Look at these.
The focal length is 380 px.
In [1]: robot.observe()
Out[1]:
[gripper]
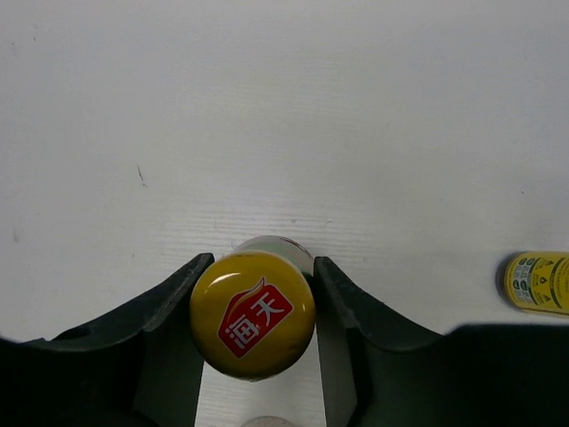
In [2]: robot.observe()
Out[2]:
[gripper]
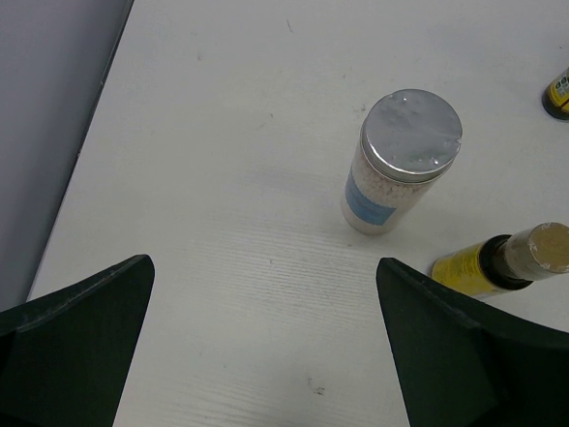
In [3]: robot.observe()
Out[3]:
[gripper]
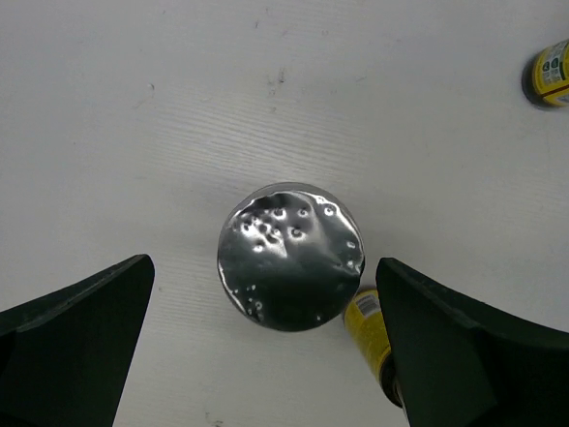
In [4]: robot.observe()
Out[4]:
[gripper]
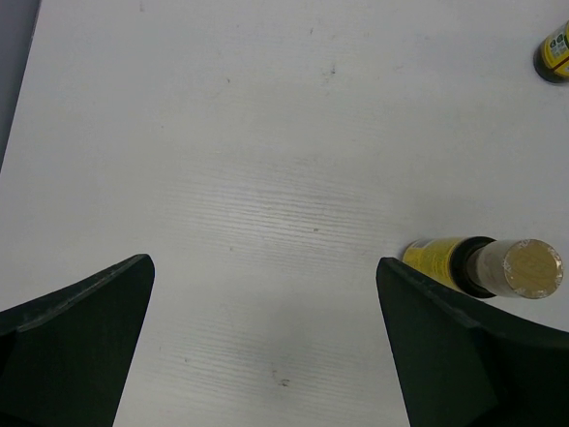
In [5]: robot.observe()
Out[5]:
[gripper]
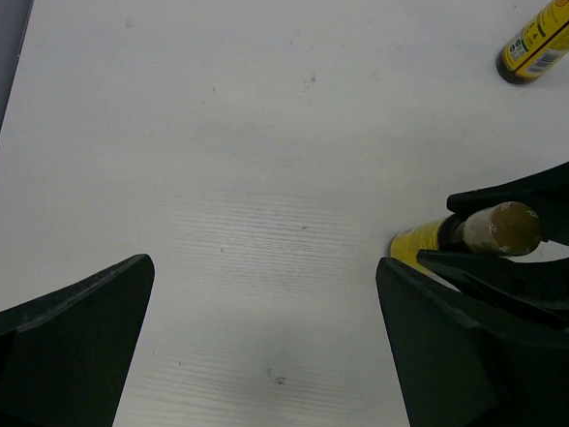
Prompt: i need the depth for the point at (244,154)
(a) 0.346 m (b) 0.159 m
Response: (a)

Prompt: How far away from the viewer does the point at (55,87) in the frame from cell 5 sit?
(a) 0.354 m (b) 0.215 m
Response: (a)

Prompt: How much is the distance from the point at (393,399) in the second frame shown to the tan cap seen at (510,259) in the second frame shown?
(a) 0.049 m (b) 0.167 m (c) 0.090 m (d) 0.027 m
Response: (b)

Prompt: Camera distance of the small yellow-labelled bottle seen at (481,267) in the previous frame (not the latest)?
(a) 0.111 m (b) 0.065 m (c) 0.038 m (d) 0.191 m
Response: (d)

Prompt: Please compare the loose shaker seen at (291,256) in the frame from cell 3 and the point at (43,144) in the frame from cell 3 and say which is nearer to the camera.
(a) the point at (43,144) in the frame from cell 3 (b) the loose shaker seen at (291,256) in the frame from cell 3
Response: (b)

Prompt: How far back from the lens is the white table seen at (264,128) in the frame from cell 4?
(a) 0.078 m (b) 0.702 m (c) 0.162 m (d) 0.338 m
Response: (d)

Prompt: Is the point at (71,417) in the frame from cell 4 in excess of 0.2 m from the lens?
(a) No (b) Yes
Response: (a)

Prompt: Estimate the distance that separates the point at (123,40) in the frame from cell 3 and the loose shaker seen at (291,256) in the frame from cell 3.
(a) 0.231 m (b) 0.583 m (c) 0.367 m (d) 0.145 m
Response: (a)

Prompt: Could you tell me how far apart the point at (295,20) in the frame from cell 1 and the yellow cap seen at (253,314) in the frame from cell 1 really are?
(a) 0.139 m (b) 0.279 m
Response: (b)

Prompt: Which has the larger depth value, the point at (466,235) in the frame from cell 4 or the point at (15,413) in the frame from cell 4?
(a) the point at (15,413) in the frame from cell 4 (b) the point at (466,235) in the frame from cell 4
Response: (b)

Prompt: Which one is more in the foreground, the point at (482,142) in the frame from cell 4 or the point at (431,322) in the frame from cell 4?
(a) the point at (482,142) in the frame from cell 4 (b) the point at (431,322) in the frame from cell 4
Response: (b)

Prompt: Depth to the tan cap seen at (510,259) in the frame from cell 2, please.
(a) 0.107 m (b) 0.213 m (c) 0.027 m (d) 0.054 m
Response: (b)

